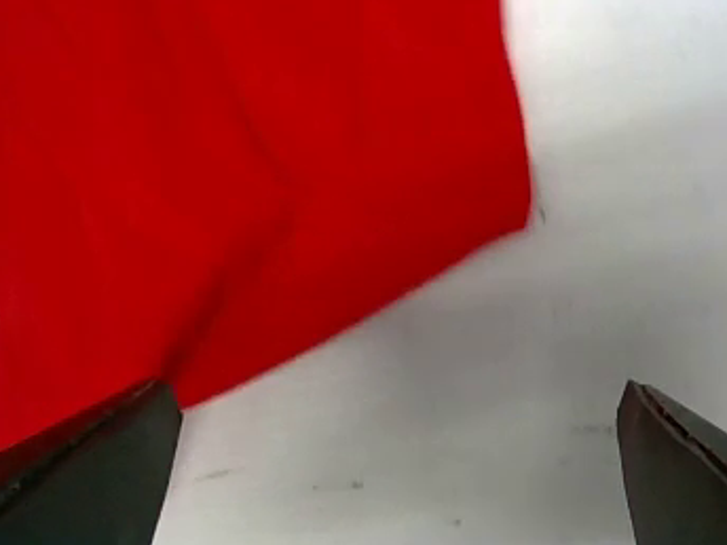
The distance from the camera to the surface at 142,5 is 216 millimeters.
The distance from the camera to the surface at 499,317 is 229 millimeters.
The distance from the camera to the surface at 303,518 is 254 millimeters.
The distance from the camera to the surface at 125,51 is 220 millimeters.
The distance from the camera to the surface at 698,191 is 214 millimeters.
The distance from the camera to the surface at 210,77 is 219 millimeters.
